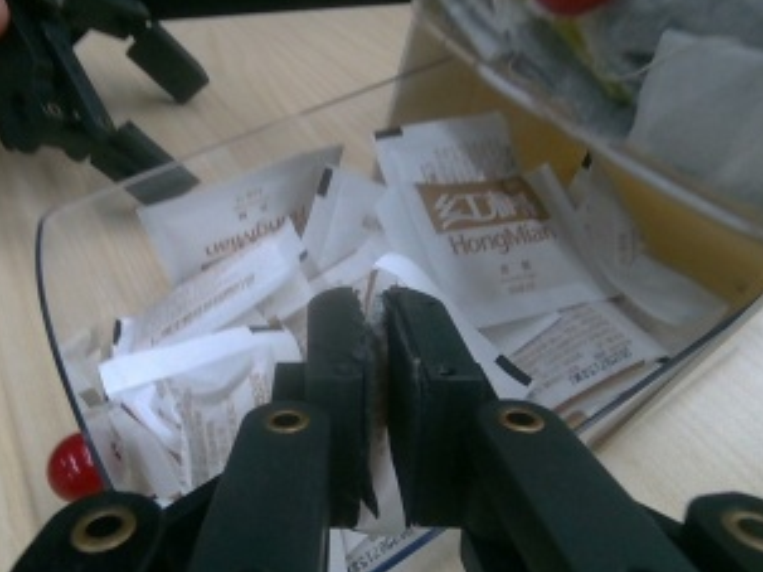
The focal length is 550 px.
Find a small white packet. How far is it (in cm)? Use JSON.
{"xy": [452, 149], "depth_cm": 18.4}
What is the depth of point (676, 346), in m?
0.15
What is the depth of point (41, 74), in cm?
19.5
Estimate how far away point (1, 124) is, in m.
0.21
